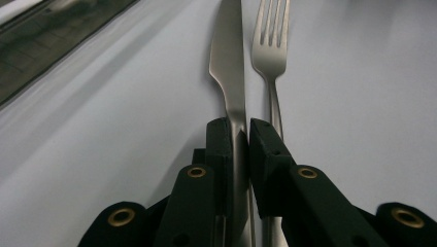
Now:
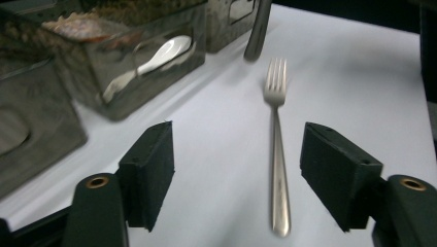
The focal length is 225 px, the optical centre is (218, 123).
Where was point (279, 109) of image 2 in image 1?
[277, 82]
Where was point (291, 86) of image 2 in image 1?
[294, 34]
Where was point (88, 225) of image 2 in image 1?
on the gripper
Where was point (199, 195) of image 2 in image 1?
out of view
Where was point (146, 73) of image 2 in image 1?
[7, 24]
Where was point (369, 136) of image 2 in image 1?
[415, 123]
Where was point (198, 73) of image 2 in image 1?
[140, 12]
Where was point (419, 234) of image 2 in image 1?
on the gripper
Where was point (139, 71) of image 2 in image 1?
out of view
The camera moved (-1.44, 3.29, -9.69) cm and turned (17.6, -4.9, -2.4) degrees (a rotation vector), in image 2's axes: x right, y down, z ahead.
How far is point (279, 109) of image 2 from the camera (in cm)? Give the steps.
Same point in image 1: (277, 82)
Lens distortion: small
With the camera's turn undone = (277, 82) rotated by (-17.6, 4.9, 2.4) degrees = (298, 155)
Parallax in y = 155 - 109 = 46 px
Pixels from centre = 155 - 123 = 32 px
Depth = (focal length · move down - pixels from centre · move ahead) / parallax = (225 · 3.29 - 32 · (-9.69)) / 46 = (740.25 - (-310.08)) / 46 = 1050.33 / 46 = 22.8 cm
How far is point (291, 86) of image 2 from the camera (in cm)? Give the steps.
Same point in image 1: (294, 34)
Lens distortion: small
With the camera's turn undone = (294, 34) rotated by (-17.6, 4.9, 2.4) degrees = (312, 109)
Parallax in y = 109 - 86 = 23 px
Pixels from centre = 109 - 123 = -14 px
Depth = (focal length · move down - pixels from centre · move ahead) / parallax = (225 · 3.29 - (-14) · (-9.69)) / 23 = (740.25 - 135.66) / 23 = 604.59 / 23 = 26.3 cm
